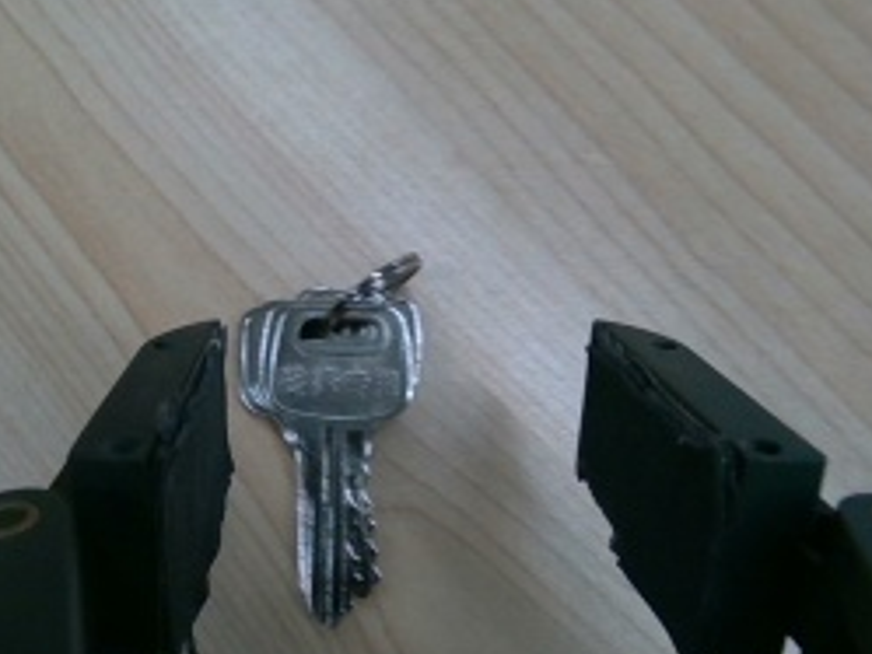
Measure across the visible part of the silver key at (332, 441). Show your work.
Actual span ≈ 5.6 cm
Opposite edges: (332, 292), (332, 624)
Span in pixels = 624 − 292 = 332 px
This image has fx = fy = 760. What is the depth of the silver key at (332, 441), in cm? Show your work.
Depth = focal length × actual span ÷ span in pixels = 760 × 5.6 ÷ 332 = 12.8 cm
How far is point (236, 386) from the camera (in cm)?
13.8
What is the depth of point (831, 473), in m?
0.13
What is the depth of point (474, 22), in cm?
15.0
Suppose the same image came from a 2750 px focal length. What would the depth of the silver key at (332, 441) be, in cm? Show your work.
Depth = focal length × actual span ÷ span in pixels = 2750 × 5.6 ÷ 332 = 46.4 cm
